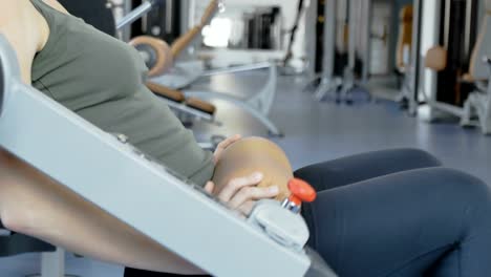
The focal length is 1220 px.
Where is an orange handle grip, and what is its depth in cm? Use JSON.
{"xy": [301, 191], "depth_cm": 220.5}
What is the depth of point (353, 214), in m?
2.534
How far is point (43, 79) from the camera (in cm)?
233.9
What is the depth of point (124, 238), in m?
2.218
